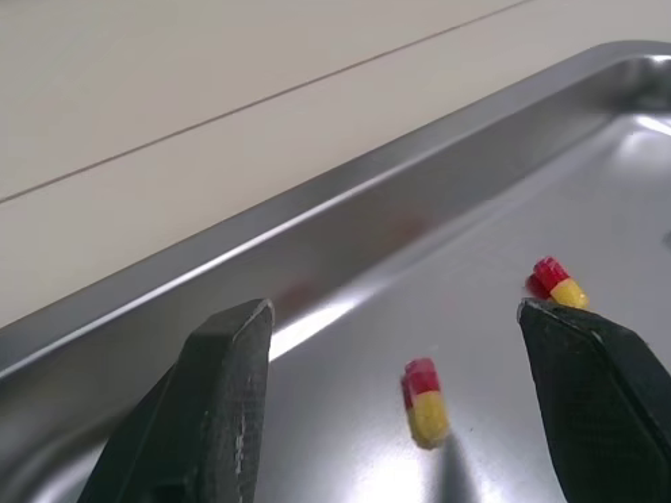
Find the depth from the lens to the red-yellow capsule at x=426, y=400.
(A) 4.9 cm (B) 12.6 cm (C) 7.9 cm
B

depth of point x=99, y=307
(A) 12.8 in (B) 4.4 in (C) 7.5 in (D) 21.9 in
B

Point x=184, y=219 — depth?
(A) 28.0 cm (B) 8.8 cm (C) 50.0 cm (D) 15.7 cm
D

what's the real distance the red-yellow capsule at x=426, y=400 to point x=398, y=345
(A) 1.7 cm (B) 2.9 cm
A

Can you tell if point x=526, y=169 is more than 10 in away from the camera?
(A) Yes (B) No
B

